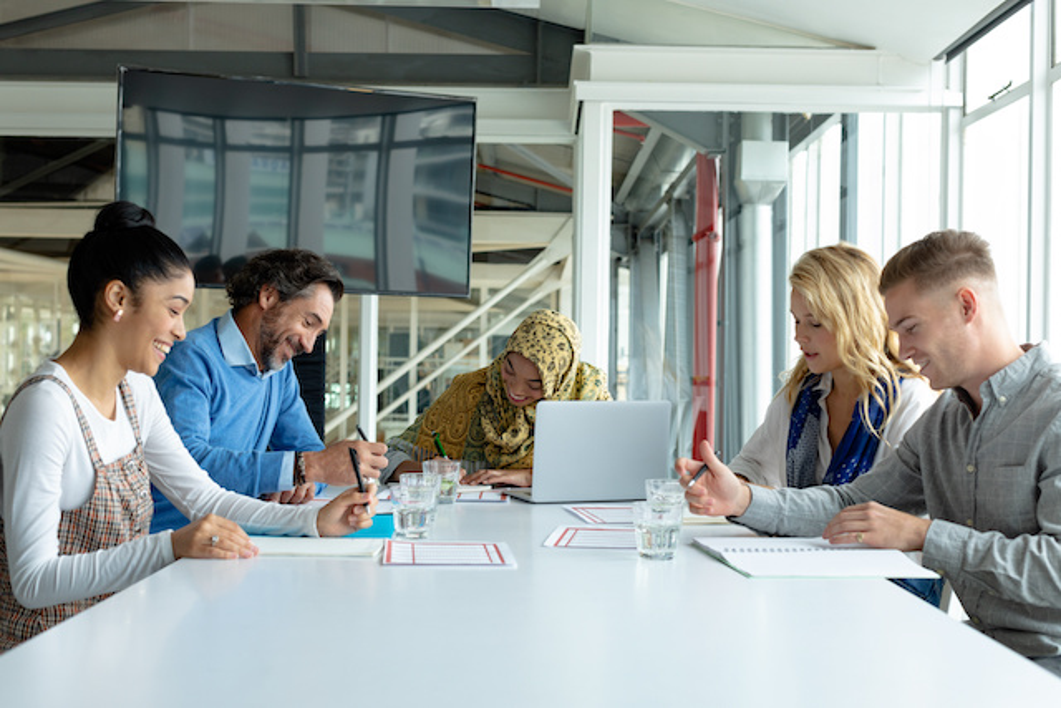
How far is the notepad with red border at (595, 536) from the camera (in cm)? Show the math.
Endpoints: (547, 537), (635, 538)
Real size ≈ 15.9 cm
Size in pixels = √((635 - 547)² + (538 - 537)²) = 88 px
Focal length ≈ 960 px
Depth = focal length × real size / size in pixels = 960 × 15.9 / 88 = 173.5 cm
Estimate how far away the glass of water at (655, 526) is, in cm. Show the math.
Endpoints: (657, 501), (657, 559)
Real size ≈ 9.3 cm
Size in pixels = 559 - 501 = 58 px
Depth = focal length × real size / size in pixels = 960 × 9.3 / 58 = 153.9 cm
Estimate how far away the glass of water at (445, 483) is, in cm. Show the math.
Endpoints: (441, 457), (441, 503)
Real size ≈ 10.1 cm
Size in pixels = 503 - 457 = 46 px
Depth = focal length × real size / size in pixels = 960 × 10.1 / 46 = 210.8 cm
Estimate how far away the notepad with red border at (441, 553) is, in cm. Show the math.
Endpoints: (383, 552), (512, 554)
Real size ≈ 20.6 cm
Size in pixels = √((512 - 383)² + (554 - 552)²) = 129 px
Depth = focal length × real size / size in pixels = 960 × 20.6 / 129 = 153.3 cm
